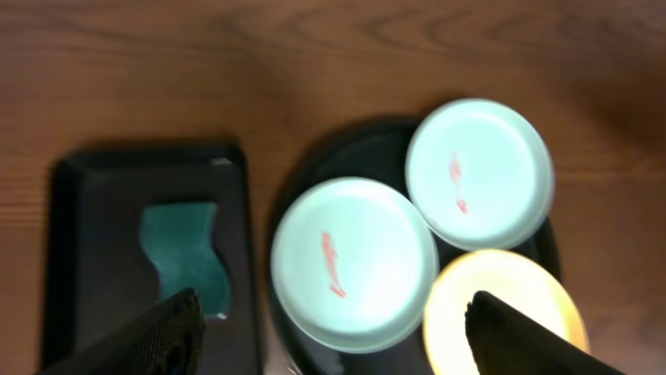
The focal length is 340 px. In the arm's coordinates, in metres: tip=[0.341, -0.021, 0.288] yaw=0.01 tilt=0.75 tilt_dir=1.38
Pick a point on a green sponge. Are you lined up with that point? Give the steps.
Green sponge: at (177, 223)
Spot straight below the gripper: (285, 290)
Gap right in the picture ≈ -0.111 m
Gap up in the picture ≈ 0.064 m
Picture right, in the arm's axes = (cos(yaw), sin(yaw)) = (cos(0.01), sin(0.01)) = (1.000, 0.010)
Picture up, in the arm's axes = (-sin(yaw), cos(yaw)) = (-0.010, 1.000)
Move = gap right * picture right + gap up * picture up = -0.111 * (1.000, 0.010) + 0.064 * (-0.010, 1.000) = (-0.112, 0.063) m
Goal = tip + move = (0.341, -0.021) + (-0.112, 0.063) = (0.229, 0.042) m
Distance to move = sqrt((-0.112)^2 + 0.063^2) = 0.129 m
Lined up (within 0.02 m)? 0.129 >= 0.02, so no
